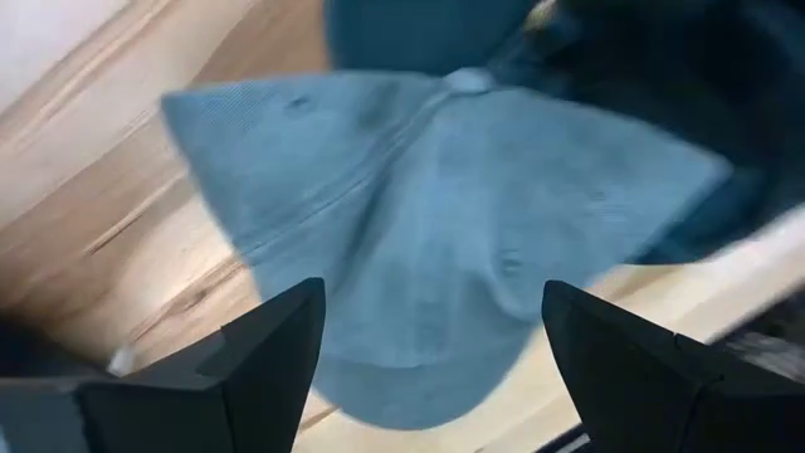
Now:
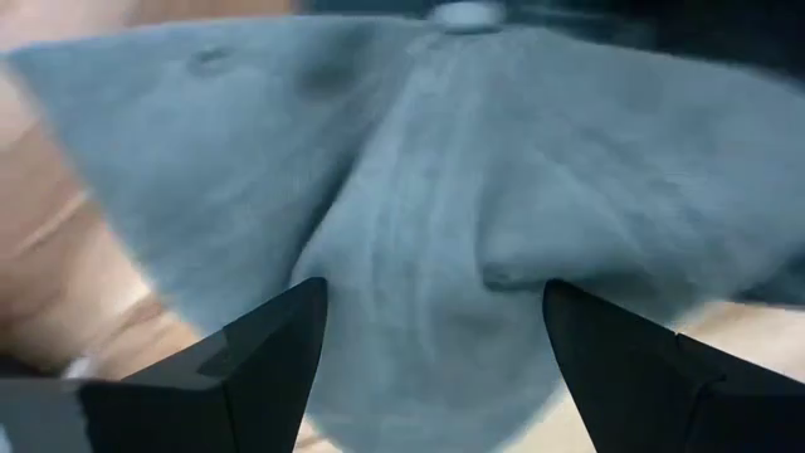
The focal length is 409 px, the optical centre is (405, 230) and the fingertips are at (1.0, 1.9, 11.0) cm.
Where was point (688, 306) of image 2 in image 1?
[603, 270]
